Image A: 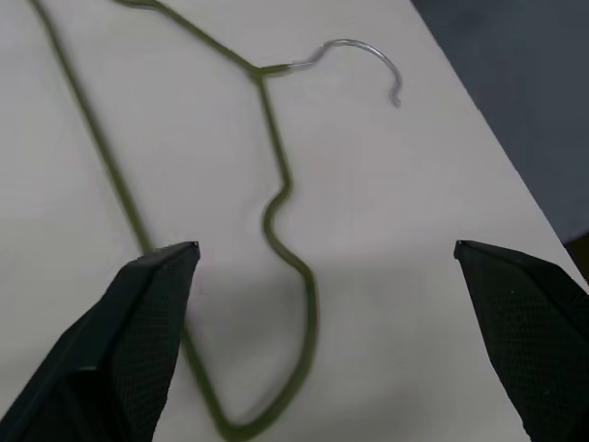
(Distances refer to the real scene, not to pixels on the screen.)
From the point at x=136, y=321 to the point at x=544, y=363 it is 7.3 centimeters.
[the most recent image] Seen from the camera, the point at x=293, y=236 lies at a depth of 14.4 centimeters.
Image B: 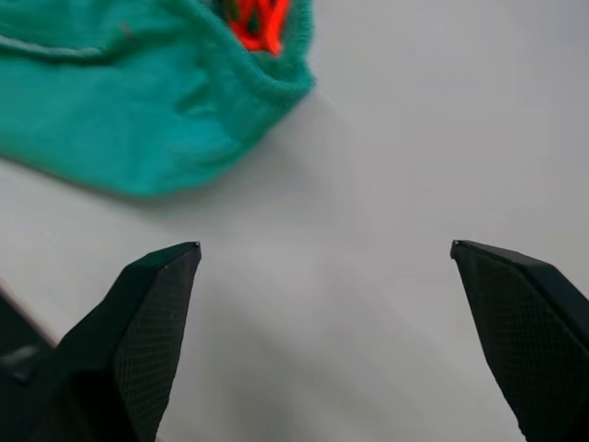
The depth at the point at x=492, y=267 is 8.5 centimeters.
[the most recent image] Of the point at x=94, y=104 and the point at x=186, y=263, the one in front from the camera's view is the point at x=186, y=263.
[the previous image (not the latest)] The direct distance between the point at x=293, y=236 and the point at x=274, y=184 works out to 2.4 centimeters.
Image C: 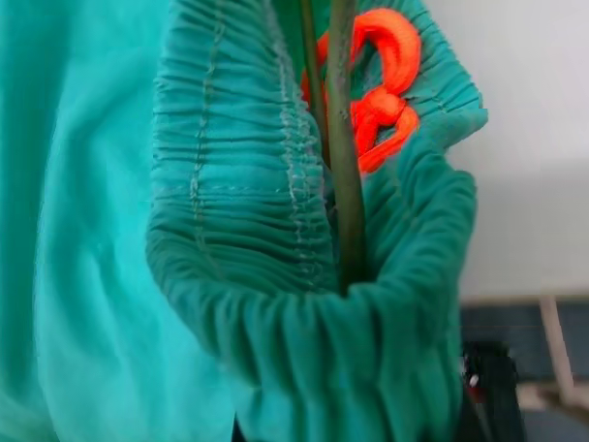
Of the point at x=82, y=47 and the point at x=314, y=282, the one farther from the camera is the point at x=82, y=47.
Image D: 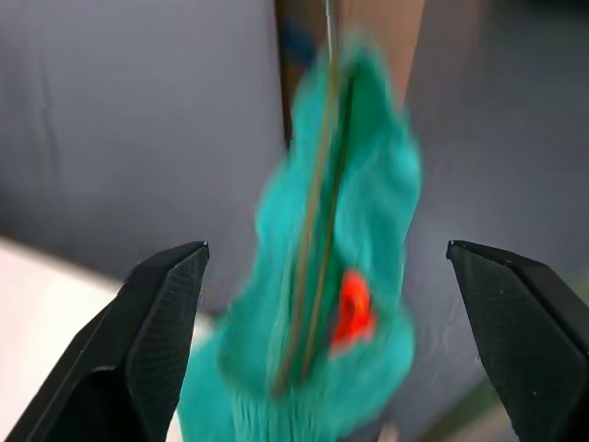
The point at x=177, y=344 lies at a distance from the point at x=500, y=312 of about 7.0 centimeters.
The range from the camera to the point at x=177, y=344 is 8.2 centimeters.
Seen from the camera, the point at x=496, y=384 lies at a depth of 8.2 centimeters.
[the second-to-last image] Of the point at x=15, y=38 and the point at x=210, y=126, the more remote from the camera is the point at x=15, y=38.
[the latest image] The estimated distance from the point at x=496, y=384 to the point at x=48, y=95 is 60.8 centimeters.
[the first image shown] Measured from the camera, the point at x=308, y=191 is 15.7 centimeters away.
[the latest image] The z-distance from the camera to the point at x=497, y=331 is 8.4 centimeters.
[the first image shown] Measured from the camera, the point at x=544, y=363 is 6.9 centimeters away.
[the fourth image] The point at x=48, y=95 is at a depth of 50.9 centimeters.
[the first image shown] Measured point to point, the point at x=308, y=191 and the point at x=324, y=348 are 6.2 centimeters apart.
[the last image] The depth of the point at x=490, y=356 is 8.5 centimeters.
